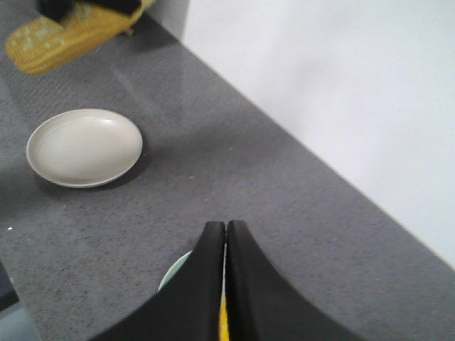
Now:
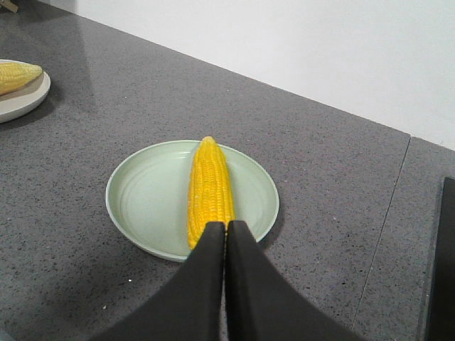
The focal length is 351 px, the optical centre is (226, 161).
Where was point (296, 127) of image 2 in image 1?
[343, 238]
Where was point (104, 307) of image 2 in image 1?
out of view
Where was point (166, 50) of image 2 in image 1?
[249, 104]
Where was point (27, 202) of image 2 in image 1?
[102, 279]
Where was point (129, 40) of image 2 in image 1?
[219, 87]
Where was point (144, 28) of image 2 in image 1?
[235, 78]
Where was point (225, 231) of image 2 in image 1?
on the gripper
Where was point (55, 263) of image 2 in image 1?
out of view
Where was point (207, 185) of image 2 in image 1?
hidden
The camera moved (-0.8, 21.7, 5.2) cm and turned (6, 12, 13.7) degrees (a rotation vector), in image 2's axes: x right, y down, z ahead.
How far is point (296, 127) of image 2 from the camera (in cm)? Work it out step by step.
Same point in image 1: (343, 238)
Lens distortion: small
Without the rotation = (343, 238) rotated by (-6, -12, -13.7) degrees = (287, 251)
Parallax in y = 251 - 127 = 124 px
Pixels from centre = 251 - 161 = 90 px
Depth = (focal length * move down - pixels from centre * move ahead) / parallax = (351 * 21.7 - 90 * 5.2) / 124 = (7616.7 - 468) / 124 = 7148.7 / 124 = 57.7 cm
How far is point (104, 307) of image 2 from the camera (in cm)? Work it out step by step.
Same point in image 1: out of view, so can't triangulate
Depth ≈ 29.1 cm
